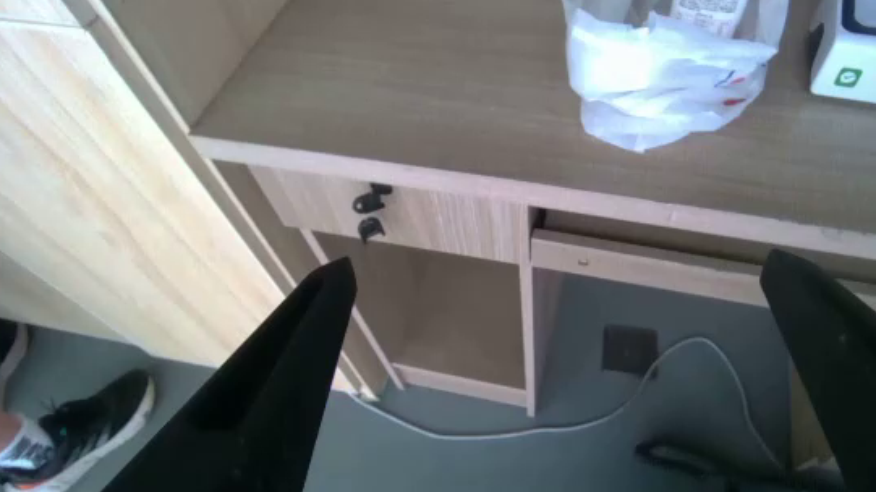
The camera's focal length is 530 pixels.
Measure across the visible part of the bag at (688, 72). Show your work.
True span ≈ 16.6 cm
Edges: (569, 72), (765, 72)
Span in the image = 765 − 569 = 196 px
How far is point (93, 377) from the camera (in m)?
1.124
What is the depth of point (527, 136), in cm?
46.0
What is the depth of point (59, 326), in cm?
105.0
